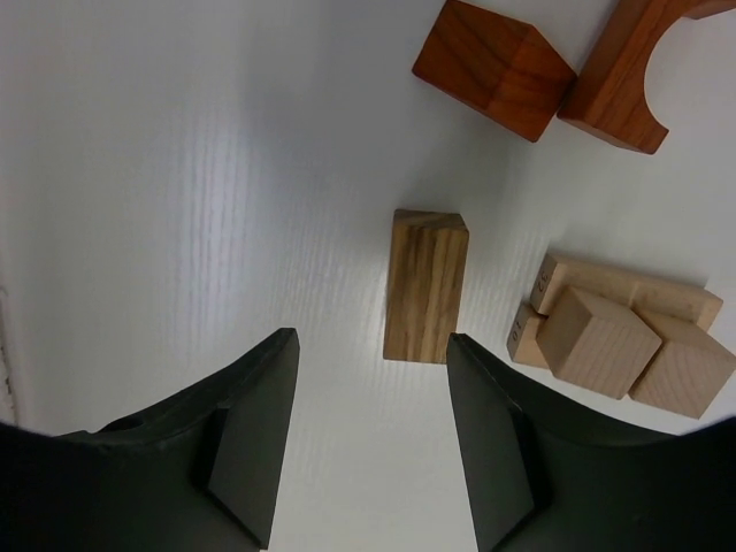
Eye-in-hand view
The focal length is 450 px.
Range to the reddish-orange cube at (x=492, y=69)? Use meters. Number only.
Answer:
0.155
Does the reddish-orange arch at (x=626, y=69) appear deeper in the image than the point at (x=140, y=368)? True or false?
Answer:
false
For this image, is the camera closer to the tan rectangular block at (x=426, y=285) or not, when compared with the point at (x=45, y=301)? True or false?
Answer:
true
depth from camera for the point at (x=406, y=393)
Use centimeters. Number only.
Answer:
23.3
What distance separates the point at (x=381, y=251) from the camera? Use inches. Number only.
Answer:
8.1
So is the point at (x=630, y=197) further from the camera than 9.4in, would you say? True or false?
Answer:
false
